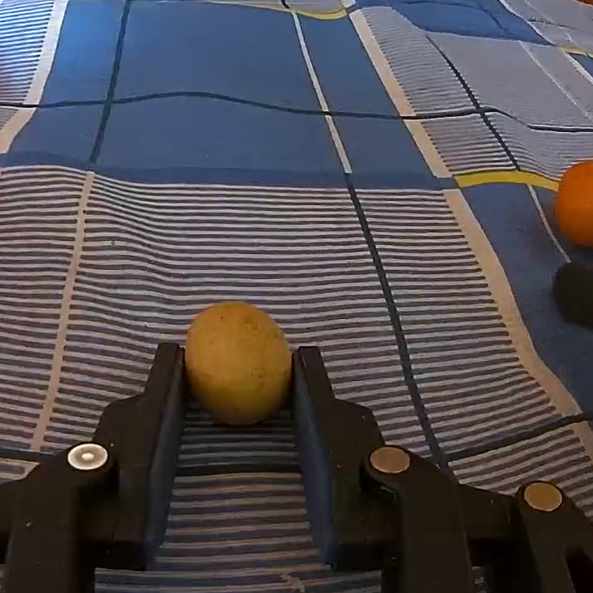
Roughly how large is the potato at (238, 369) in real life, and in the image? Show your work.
Actual size ≈ 2.8 cm
Endpoints: (238, 302), (238, 426)
Size in pixels = 426 - 302 = 124 px
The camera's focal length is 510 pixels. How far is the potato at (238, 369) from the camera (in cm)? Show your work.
Depth = focal length × actual size / size in pixels = 510 × 2.8 / 124 = 11.5 cm
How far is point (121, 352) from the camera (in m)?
0.126
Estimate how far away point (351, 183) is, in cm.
18.5
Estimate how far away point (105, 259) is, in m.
0.149
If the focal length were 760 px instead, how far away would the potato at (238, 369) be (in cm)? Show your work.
Depth = focal length × actual size / size in pixels = 760 × 2.8 / 124 = 17.2 cm
